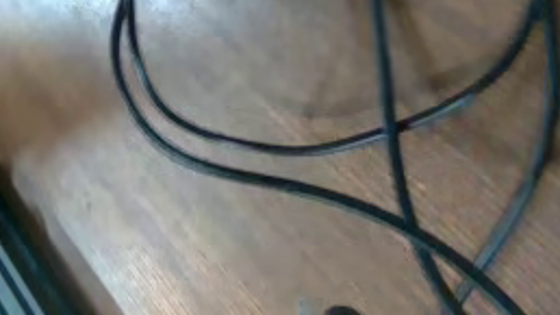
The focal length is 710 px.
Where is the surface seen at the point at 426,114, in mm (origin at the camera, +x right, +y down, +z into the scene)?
(42, -14, 225)

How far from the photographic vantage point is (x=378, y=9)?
0.23 metres

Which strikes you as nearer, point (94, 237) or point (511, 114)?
point (511, 114)

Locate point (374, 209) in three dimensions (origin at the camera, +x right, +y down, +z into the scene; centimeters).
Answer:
(2.8, 1.6, 23.9)

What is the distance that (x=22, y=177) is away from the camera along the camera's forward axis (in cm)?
36.2

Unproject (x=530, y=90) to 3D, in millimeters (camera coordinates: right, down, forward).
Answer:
(65, -19, 207)

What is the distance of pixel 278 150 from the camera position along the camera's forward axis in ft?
0.84

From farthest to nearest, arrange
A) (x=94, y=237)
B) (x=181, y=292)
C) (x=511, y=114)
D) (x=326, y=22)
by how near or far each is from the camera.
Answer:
(x=94, y=237) → (x=181, y=292) → (x=326, y=22) → (x=511, y=114)

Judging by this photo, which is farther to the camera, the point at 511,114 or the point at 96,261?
the point at 96,261

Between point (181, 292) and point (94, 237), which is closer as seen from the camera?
point (181, 292)

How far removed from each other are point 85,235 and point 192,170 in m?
0.08

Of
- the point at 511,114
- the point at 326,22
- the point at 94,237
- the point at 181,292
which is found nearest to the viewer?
the point at 511,114

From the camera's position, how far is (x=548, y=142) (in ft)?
0.68

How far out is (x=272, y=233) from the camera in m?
0.27

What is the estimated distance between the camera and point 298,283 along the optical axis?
262 mm

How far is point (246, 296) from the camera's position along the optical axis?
0.28 m

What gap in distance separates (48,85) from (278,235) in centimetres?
14.9

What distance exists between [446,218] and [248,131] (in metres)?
0.08

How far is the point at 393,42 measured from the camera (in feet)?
0.74

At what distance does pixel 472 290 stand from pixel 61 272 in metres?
0.21

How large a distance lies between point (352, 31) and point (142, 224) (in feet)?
0.43

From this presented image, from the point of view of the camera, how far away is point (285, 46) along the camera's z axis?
25.1 cm

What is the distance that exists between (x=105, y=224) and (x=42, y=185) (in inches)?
2.03
